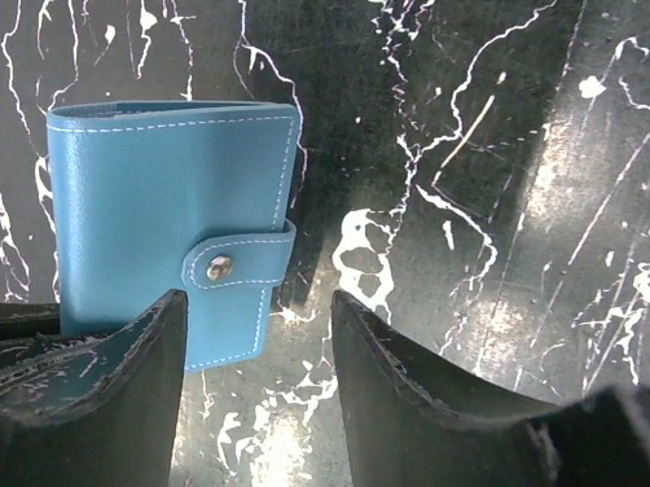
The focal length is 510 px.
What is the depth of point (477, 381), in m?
0.083
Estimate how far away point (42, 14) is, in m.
0.236
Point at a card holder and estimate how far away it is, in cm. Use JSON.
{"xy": [171, 191], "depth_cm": 14.9}
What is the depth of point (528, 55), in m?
0.163
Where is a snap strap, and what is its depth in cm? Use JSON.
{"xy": [237, 260], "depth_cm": 16.8}
